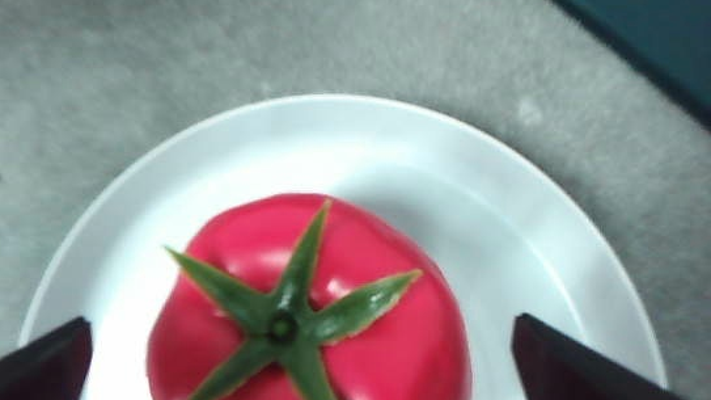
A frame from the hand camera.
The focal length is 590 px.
The planar move that aligns the end effector with the tomato at pixel (312,352) is 0.001 m right and 0.003 m down.
In the photo, the plate at pixel (529,220) is found to the right of the gripper.
In the gripper's forward direction, the gap from the tips to the plate at pixel (529,220) measures 0.059 m.
